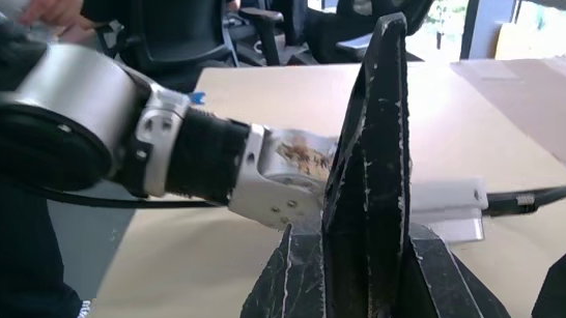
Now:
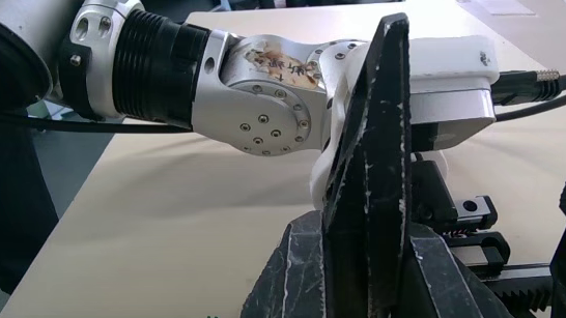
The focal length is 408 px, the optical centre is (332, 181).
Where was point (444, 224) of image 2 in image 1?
hidden
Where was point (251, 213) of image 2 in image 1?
hidden
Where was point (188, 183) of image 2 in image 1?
[212, 252]
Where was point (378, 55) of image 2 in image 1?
on the gripper
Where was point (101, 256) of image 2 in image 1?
out of view
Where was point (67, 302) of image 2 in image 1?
out of view
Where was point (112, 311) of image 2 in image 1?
out of view
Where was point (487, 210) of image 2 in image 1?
hidden
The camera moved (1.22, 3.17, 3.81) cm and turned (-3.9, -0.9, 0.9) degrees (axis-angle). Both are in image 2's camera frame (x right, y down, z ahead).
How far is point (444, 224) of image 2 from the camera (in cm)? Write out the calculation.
Same point in image 1: hidden, so can't triangulate
Depth ≈ 14.7 cm
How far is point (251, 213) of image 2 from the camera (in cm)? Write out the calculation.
Same point in image 1: hidden, so can't triangulate
Depth ≈ 24.4 cm
